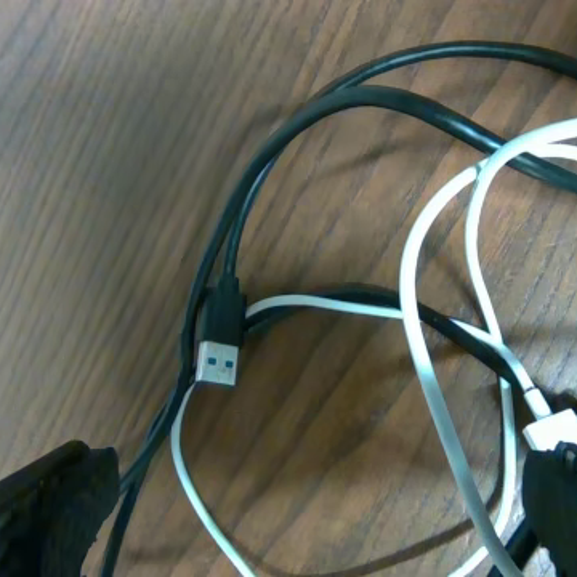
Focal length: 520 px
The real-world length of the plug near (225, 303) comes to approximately 3.4 cm.
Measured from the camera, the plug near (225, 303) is 16.4 cm away.
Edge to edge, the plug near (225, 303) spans 1.2 cm.
